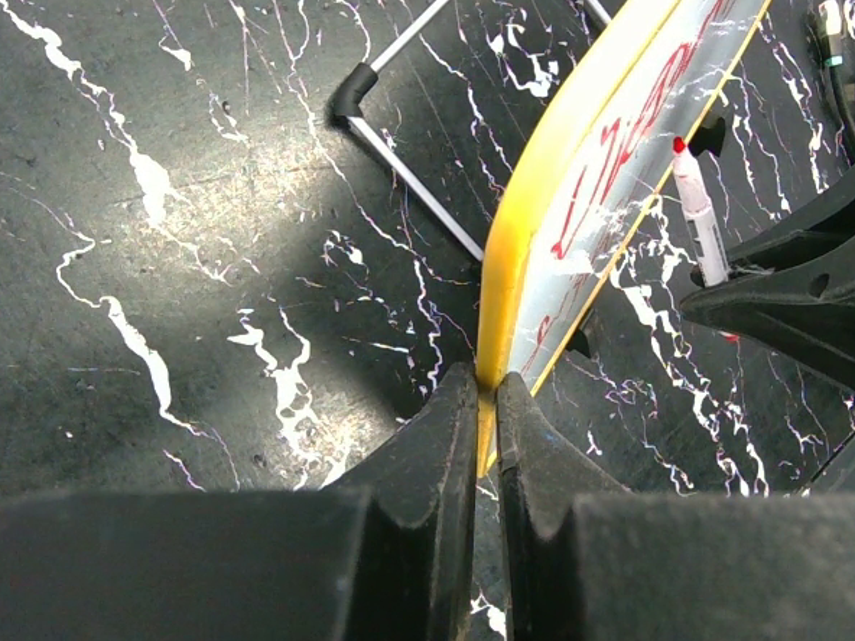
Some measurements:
If you faced the camera, which of your ears, right or left, would be farther from the white marker located at 688,175? Right
Which side of the thin metal rod located at 360,124 is its near side to the gripper, left or right, as the camera sees it? Right
Splitting the image down the middle, would the right piece hold less or more of the white marker located at 688,175 than the left piece? More
From the camera's view, does the thin metal rod located at 360,124 add to the count of things on the gripper's left side? Yes
